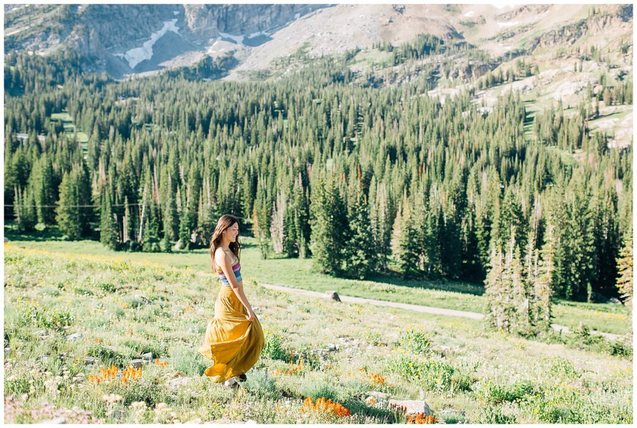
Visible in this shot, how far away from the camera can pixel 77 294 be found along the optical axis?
1351 centimetres

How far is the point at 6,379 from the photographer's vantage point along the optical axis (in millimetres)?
6750

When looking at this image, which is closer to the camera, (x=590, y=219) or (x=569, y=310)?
(x=569, y=310)

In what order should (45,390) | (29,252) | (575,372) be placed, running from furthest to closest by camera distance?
(29,252), (575,372), (45,390)

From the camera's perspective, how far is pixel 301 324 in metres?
14.7

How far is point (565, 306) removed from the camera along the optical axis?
52.3 metres

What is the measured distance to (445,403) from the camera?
27.1 feet

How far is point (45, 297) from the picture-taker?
1218 centimetres

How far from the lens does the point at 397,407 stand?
7.26 meters

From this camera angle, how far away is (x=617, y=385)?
35.4 ft

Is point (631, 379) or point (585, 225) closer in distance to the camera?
point (631, 379)

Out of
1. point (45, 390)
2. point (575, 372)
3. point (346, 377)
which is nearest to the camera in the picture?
point (45, 390)

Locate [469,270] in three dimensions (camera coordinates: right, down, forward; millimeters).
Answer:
(26379, 9750, 73000)

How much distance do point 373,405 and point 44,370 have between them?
585 centimetres

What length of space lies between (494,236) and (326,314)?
6047cm

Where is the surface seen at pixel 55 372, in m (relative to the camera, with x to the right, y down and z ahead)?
(-4.52, 2.72, 7.21)

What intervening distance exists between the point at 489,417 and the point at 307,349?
488 cm

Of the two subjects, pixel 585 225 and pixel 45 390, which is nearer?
pixel 45 390

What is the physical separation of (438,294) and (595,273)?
33432 millimetres

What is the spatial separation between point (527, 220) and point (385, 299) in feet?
136

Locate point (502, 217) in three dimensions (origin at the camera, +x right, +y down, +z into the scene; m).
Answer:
(31.57, 0.53, 71.75)

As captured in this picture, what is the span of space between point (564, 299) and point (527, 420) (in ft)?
202

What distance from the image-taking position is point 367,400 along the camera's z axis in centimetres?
769
